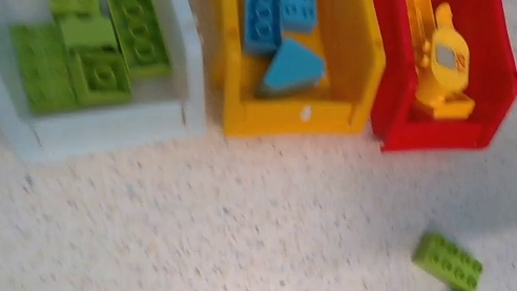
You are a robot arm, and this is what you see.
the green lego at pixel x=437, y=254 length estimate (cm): 6.4
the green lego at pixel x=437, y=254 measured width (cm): 3.4
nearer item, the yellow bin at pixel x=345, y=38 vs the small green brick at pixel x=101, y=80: small green brick
